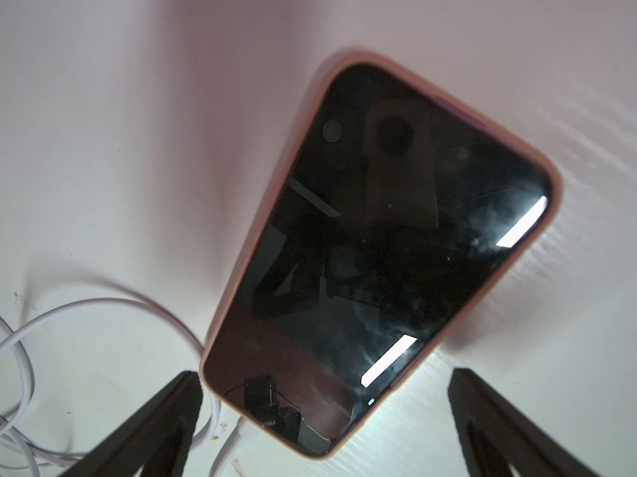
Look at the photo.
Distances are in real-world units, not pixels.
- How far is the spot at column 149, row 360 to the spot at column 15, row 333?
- Approximately 0.078m.
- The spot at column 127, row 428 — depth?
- Approximately 0.070m.
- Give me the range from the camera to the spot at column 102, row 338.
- Approximately 0.159m.
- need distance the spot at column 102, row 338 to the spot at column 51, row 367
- Approximately 0.064m.
